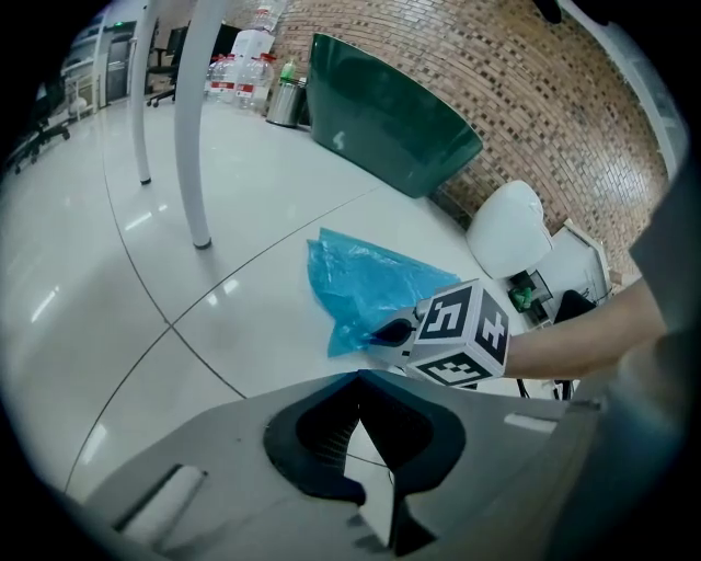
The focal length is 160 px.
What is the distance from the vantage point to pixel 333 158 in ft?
2.50

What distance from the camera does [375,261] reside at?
41.0 centimetres

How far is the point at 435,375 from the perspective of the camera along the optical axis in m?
0.14

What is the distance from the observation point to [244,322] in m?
0.21

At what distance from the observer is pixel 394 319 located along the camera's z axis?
252mm

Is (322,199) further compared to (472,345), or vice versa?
(322,199)

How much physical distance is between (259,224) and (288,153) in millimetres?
516

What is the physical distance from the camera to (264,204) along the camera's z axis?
1.159 ft

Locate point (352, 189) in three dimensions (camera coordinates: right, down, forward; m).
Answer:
(-0.008, -0.378, 0.620)

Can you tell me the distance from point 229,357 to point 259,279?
128 mm

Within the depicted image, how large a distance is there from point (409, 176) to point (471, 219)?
761 mm

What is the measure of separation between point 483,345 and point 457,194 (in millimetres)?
1424

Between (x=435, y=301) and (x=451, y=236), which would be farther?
(x=451, y=236)

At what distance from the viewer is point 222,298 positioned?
0.21m

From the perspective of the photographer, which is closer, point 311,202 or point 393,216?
point 311,202

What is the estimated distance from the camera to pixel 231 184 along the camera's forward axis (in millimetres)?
339

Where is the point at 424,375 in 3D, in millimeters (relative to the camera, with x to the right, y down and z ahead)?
(71, 94, 146)
